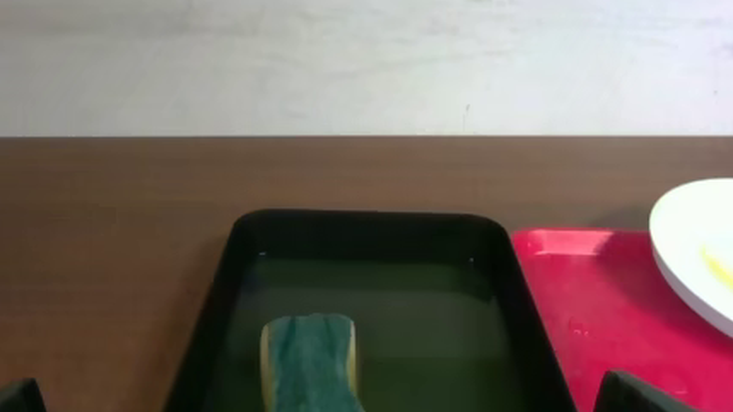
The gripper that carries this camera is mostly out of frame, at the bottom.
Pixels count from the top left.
> The red tray located at <621, 323> sits on which side of the fingers, left or right?
Right.
> How far away does the red tray located at <621, 323> sit from the point where this was shot? Round it.
Roughly 0.35 metres.
